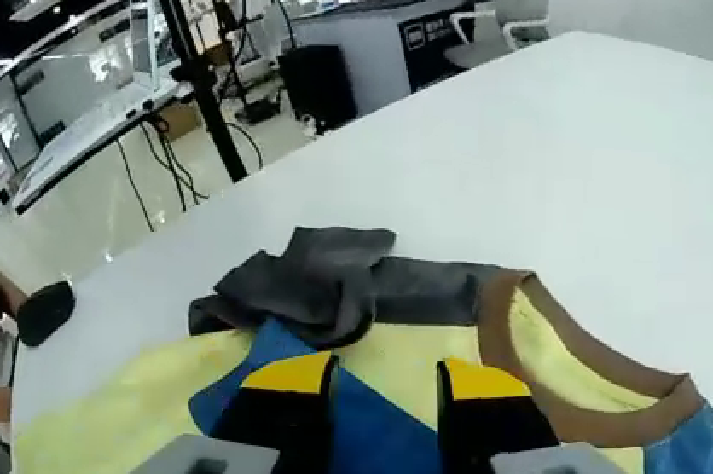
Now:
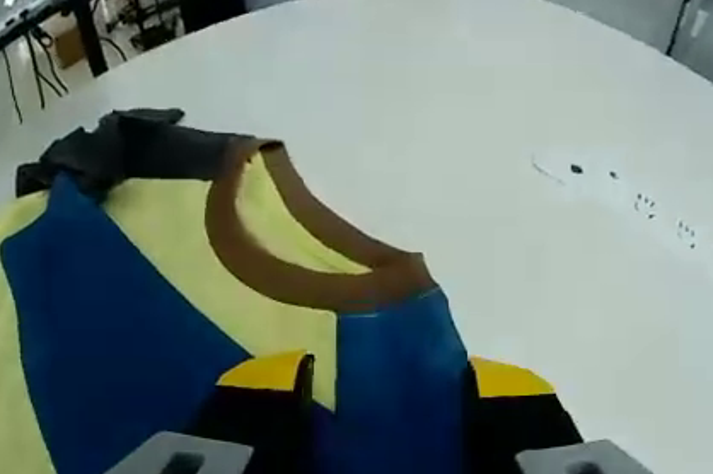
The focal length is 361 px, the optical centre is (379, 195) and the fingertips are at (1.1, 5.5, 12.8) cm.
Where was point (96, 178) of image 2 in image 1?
[341, 335]
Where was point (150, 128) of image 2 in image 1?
[376, 265]
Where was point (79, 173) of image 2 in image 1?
[313, 327]
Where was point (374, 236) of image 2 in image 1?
[649, 365]
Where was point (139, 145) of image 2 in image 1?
[365, 283]
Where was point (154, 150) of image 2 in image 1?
[387, 289]
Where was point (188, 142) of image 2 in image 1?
[424, 278]
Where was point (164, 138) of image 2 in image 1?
[393, 275]
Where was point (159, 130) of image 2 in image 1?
[385, 265]
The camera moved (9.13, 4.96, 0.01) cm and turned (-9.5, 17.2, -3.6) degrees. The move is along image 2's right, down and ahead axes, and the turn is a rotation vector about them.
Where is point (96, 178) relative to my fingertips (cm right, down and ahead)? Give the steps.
Match in image 1: (341, 335)
Lens distortion: too large to triangulate
Depth ~ 18.2 cm
Right of the camera ~ -18.5 cm
Down from the camera ~ -1.2 cm
Offset = (right, down, depth) - fingertips = (-18.5, -1.2, 18.2) - (1.1, 5.5, 12.8) = (-19.6, -6.7, 5.4) cm
Between the fingers? no
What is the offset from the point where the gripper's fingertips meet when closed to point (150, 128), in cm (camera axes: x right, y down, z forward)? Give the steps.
Match in image 1: (376, 265)
Lens distortion: too large to triangulate
Depth ~ 21.6 cm
Right of the camera ~ -16.2 cm
Down from the camera ~ -4.8 cm
Offset = (right, down, depth) - fingertips = (-16.2, -4.8, 21.6) - (1.1, 5.5, 12.8) = (-17.3, -10.3, 8.8) cm
Between the fingers? no
